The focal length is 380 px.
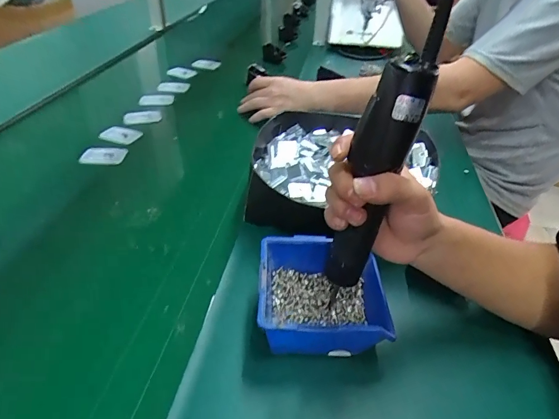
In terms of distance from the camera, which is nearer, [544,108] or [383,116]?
[383,116]

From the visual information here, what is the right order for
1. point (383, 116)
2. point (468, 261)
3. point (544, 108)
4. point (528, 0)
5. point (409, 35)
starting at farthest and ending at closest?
point (409, 35) > point (544, 108) > point (528, 0) > point (468, 261) > point (383, 116)

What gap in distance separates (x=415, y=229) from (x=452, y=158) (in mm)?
376

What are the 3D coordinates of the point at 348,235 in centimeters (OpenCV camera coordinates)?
(5.8, 2.2, 32.1)

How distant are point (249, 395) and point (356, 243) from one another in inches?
6.44

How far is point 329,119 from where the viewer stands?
0.610m

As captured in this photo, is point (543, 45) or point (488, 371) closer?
point (488, 371)

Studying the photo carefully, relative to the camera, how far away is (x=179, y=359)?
369 mm

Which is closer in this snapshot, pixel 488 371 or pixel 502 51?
pixel 488 371

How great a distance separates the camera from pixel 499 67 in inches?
24.31

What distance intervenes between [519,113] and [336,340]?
2.162 ft

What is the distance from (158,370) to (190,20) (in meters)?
1.476

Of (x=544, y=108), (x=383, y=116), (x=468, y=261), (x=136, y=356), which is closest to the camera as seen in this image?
(x=383, y=116)

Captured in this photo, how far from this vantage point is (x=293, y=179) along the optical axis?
478 millimetres

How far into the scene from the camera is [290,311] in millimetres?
389

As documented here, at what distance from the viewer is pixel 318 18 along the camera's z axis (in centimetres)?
115.7

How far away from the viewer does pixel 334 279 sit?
35.6 centimetres

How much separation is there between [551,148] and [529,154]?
39mm

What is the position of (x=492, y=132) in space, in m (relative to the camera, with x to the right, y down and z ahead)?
(0.452, -0.164, 0.809)

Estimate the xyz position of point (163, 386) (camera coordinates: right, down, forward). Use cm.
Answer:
(-10.5, 16.2, 34.7)

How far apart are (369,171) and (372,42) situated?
90.6 centimetres

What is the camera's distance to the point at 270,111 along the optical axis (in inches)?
30.04

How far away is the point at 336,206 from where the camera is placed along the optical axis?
1.017ft
